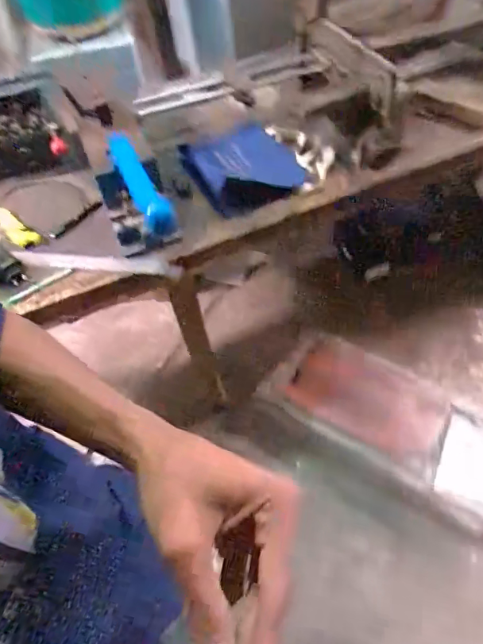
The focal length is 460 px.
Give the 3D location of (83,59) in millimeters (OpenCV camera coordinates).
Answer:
(-403, -666, 1141)

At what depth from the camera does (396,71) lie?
80.2cm

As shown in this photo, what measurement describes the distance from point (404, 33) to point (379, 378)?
2.979 ft

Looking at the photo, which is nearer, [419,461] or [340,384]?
[419,461]

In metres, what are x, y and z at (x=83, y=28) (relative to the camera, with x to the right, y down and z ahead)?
(-0.419, -0.779, 1.190)

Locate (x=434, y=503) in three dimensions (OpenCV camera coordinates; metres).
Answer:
(0.484, 0.454, 1.159)

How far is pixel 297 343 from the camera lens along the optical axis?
56.80 inches

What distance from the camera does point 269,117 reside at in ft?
3.243

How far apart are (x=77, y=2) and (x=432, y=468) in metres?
1.494

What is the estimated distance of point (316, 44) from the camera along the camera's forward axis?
939 mm

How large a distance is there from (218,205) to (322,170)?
0.230 meters

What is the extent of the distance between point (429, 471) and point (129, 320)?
1.055 metres

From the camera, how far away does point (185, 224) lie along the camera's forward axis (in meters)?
1.021

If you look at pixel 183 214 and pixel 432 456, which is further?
pixel 432 456

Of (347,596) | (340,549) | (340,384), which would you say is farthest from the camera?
(340,384)

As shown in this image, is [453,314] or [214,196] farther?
[453,314]

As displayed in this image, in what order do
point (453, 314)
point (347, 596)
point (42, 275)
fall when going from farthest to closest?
1. point (453, 314)
2. point (347, 596)
3. point (42, 275)

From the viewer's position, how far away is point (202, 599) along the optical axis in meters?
0.227

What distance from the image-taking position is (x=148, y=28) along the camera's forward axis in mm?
1742

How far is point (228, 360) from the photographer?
1.484 m

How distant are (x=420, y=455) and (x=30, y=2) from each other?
1585 millimetres

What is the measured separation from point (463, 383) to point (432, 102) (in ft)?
3.424

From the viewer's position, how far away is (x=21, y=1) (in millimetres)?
1216
